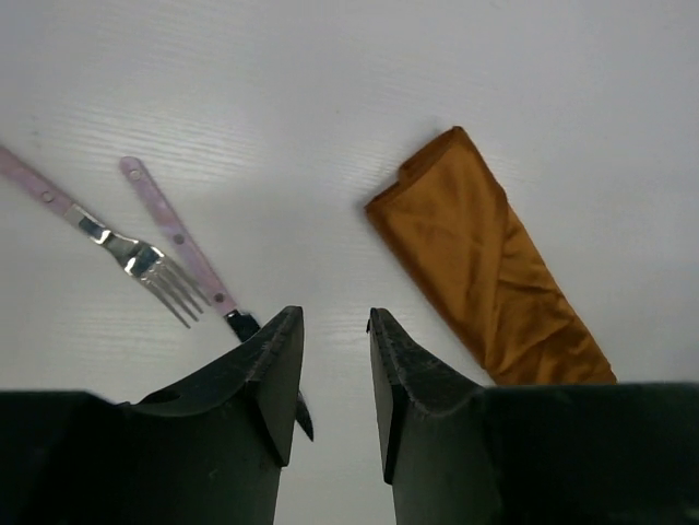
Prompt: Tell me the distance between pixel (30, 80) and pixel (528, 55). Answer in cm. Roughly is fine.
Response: Approx. 33 centimeters.

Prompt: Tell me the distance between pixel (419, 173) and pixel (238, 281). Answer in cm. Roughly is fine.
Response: Approx. 14 centimeters.

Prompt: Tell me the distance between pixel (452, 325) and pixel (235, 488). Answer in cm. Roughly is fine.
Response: Approx. 28 centimeters.

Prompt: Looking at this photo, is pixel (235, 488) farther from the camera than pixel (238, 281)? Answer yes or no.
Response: No.

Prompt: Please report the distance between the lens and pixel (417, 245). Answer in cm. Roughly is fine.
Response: Approx. 30 centimeters.

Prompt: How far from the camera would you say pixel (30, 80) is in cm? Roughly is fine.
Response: Approx. 24 centimeters.

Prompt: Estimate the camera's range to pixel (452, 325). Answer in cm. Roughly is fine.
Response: Approx. 33 centimeters.

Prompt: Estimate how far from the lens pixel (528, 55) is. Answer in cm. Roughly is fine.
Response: Approx. 31 centimeters.

